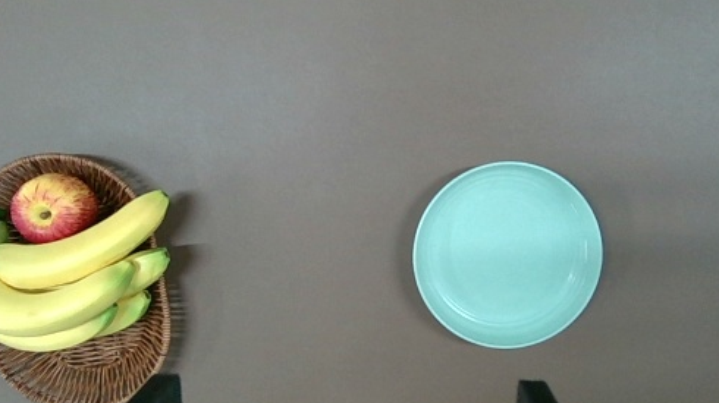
Operator: Which of the apple or the mint-green plate at <506, 241> would a compact lightbox less easily hold for photographing?
Robot: The mint-green plate
Operator: If a camera's view just spans the mint-green plate at <506, 241>, would the apple at that same distance fit inside it too?
Robot: Yes
Operator: With the gripper at the image centre, which of its sides is more likely to bump the apple, right or left?
Robot: Left
